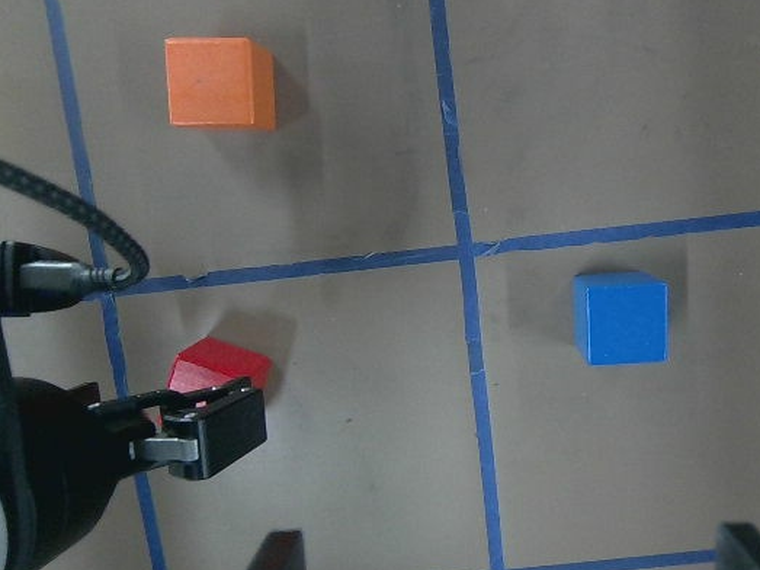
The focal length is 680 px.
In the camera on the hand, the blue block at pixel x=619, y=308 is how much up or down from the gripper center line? up: 2.4cm
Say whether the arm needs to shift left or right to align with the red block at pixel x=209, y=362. left
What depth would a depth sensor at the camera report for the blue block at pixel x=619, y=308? roughly 40.6cm
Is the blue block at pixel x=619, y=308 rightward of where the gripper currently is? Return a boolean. true
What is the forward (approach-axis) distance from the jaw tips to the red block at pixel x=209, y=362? roughly 26.3cm
